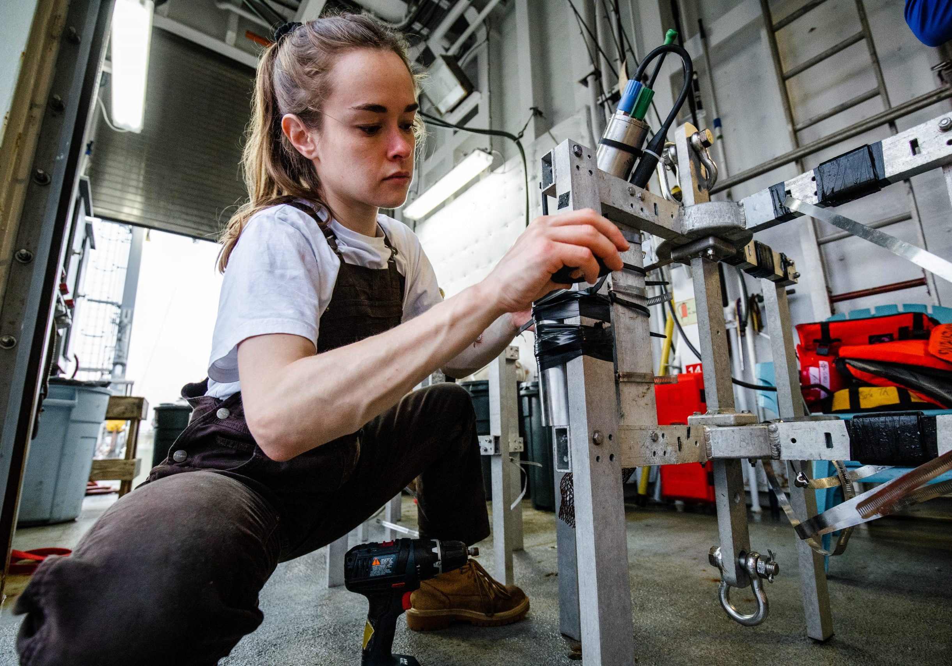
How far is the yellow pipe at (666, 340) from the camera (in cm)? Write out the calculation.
Edge pixels: (671, 313), (662, 376)
Physical span ≈ 36.0 cm
Span in pixels = √((671 - 662)² + (376 - 313)²) = 64 px
Focal length ≈ 460 px
Distance from the camera = focal length × physical span / span in pixels = 460 × 36.0 / 64 = 258.8 cm
